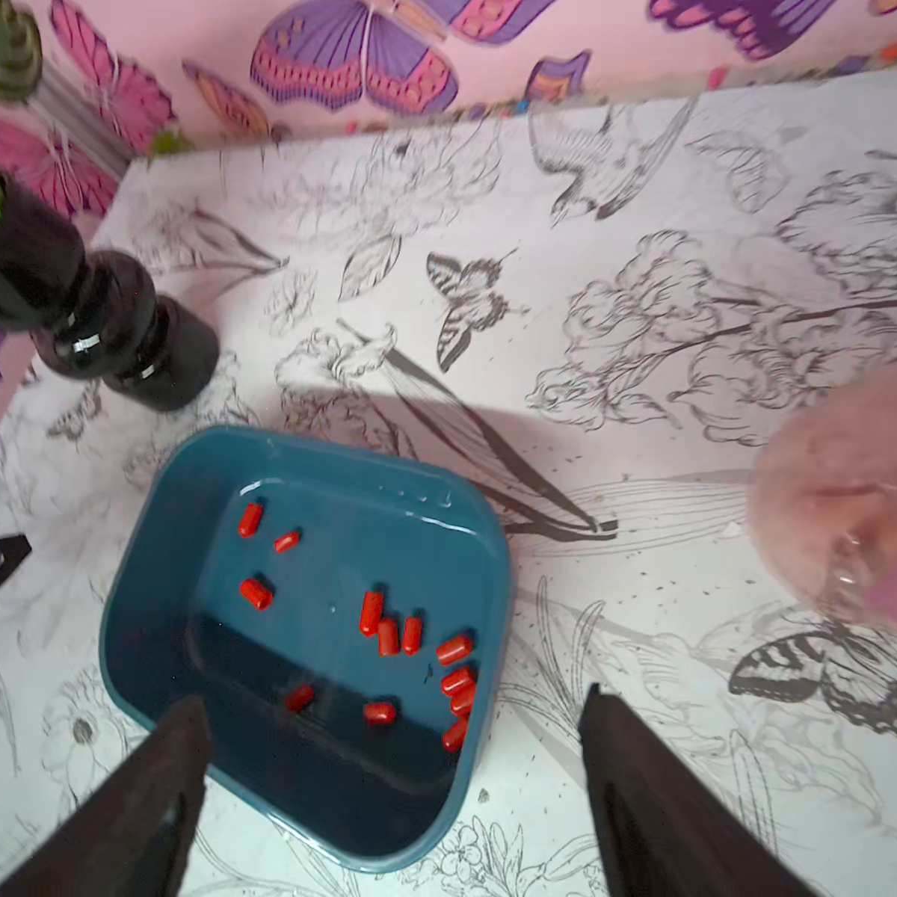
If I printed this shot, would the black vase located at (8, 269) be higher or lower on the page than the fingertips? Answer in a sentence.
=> The black vase located at (8, 269) is higher in the shot.
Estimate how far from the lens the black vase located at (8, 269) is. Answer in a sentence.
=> It's about 31.0 cm away.
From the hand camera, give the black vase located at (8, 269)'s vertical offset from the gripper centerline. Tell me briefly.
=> Approximately 3.7 cm up.
